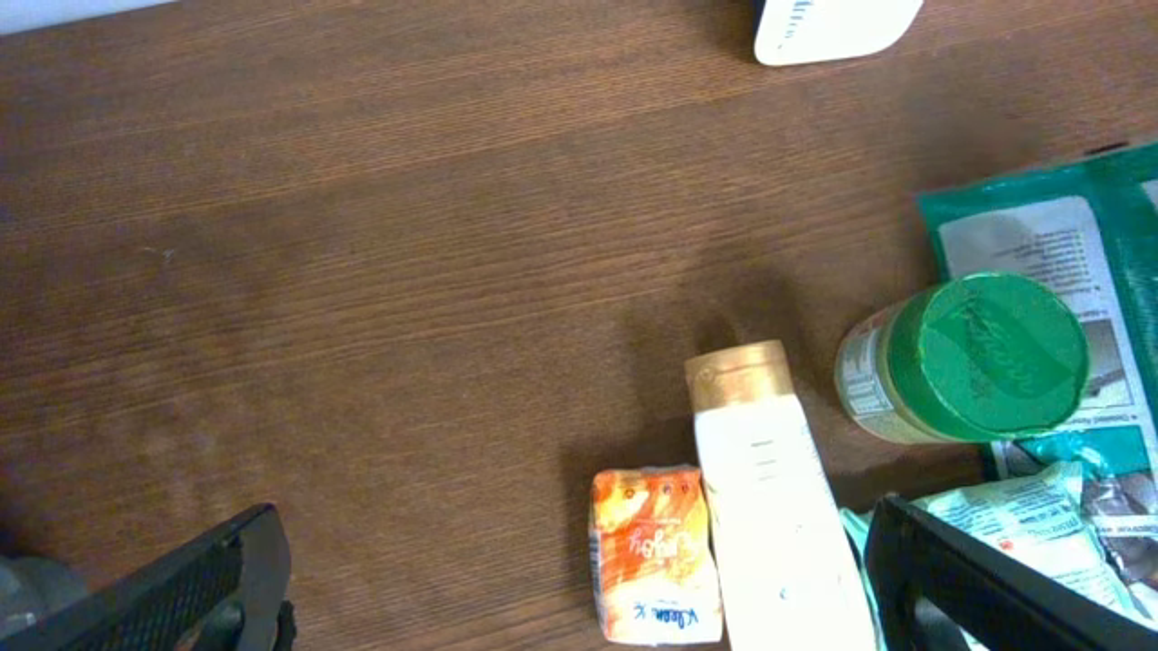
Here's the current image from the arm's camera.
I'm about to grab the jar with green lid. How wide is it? 0.065 metres
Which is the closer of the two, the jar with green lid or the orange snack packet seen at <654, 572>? the jar with green lid
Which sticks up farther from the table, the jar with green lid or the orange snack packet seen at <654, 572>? the jar with green lid
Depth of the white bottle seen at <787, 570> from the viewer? 0.252 metres
